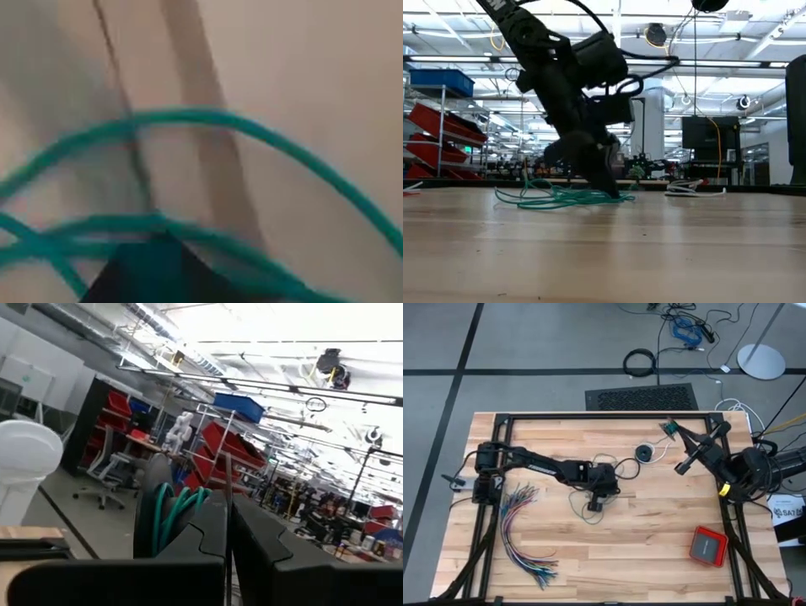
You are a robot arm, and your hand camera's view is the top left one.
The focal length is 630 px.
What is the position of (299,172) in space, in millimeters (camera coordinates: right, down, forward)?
(17, 4, 114)

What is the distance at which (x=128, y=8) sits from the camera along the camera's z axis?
0.118m

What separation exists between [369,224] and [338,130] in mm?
17

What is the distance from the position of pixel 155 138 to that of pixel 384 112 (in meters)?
0.040

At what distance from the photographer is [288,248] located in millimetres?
111

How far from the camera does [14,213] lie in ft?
0.363

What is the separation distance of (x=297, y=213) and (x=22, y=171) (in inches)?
1.96

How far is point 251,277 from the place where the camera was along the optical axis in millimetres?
110

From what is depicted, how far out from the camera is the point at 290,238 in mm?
112

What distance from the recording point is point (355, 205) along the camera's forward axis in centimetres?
11.2

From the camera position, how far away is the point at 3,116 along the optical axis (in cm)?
11.4

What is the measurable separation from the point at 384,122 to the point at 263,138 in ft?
0.069

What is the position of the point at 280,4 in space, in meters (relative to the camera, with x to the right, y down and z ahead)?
(0.014, -0.027, 0.119)

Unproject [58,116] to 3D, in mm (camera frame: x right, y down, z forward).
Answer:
(-27, -6, 114)

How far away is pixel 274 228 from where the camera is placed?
0.366 ft

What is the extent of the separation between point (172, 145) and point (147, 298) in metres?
0.038

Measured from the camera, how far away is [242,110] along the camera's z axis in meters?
0.115

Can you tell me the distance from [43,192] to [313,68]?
5.3 cm
